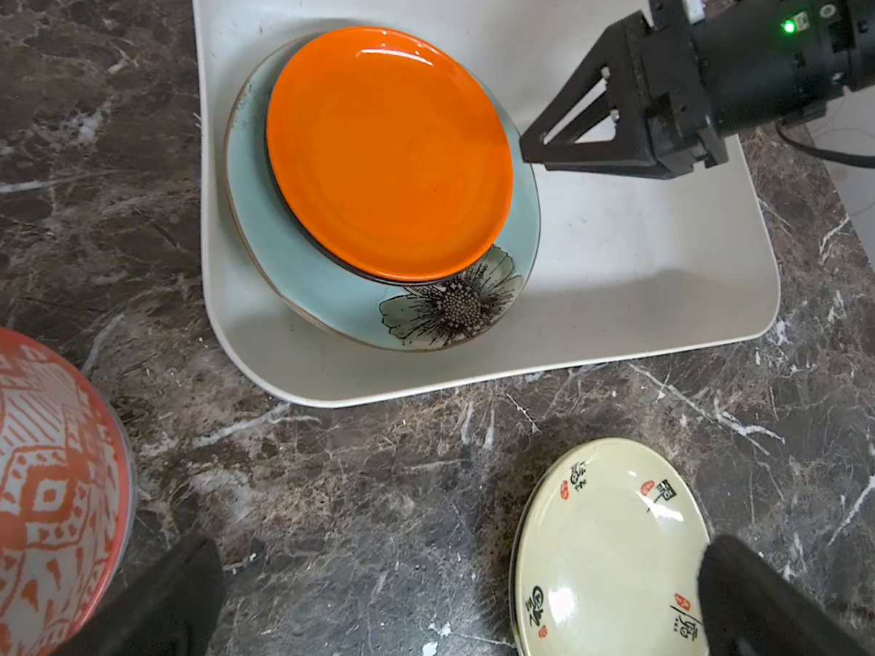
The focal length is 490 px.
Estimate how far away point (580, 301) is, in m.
0.36
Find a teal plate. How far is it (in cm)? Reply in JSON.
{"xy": [443, 313], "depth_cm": 29.6}
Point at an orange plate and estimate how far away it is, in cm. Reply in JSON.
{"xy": [389, 153], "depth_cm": 29.4}
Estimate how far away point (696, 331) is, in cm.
38.2
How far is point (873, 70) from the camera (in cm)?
21.2
